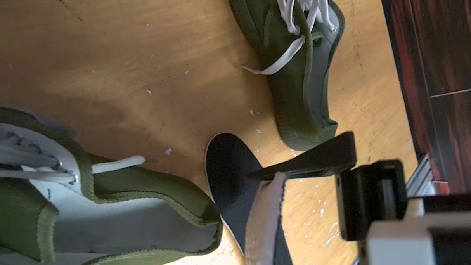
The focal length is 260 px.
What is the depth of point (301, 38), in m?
0.275
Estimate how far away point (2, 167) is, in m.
0.131
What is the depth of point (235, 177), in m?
0.314
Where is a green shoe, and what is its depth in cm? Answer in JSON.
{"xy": [285, 10], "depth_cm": 26.1}
